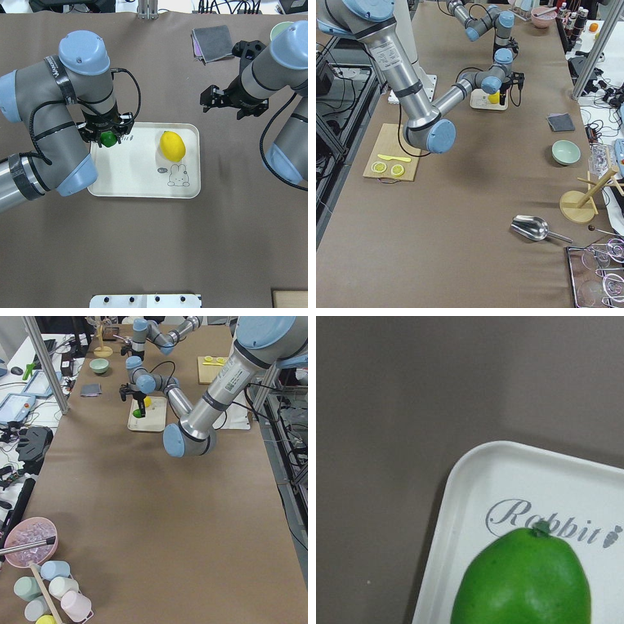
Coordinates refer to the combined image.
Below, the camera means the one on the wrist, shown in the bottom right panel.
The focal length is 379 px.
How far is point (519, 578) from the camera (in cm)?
13.4
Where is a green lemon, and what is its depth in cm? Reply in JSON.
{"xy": [524, 591], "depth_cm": 13.2}
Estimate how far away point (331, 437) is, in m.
0.24
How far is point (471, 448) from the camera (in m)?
0.24
